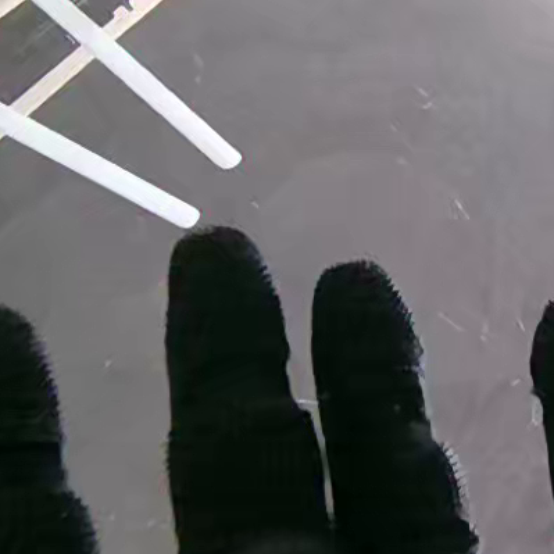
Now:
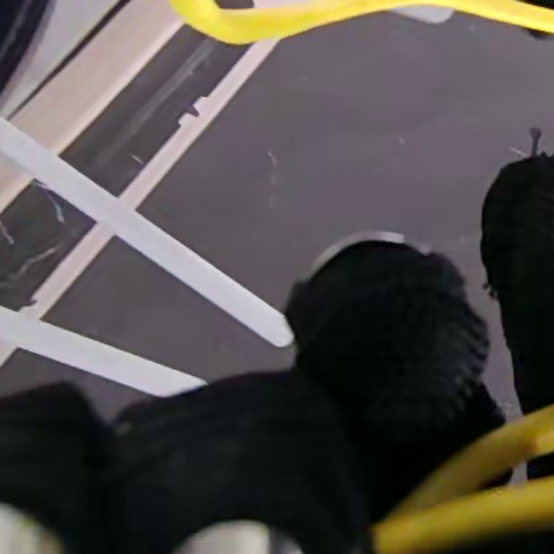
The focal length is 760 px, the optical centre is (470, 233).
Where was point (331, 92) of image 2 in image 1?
[256, 11]
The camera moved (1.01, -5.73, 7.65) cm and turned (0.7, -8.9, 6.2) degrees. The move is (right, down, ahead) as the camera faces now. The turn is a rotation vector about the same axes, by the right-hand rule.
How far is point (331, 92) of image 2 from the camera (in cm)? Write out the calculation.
In image 1: (256, 11)
Lens distortion: small
With the camera's turn undone = (256, 11) rotated by (-0.7, 8.9, -6.2) degrees = (358, 45)
Parallax in y = 45 - 92 = -47 px
Pixels from centre = 45 - 233 = -188 px
Depth = (focal length × move down - pixels from centre × move ahead) / parallax = (760 × (-5.73) - (-188) × 7.65) / (-47) = (-4354.8 - (-1438.2)) / (-47) = -2916.6 / (-47) = 62.1 cm
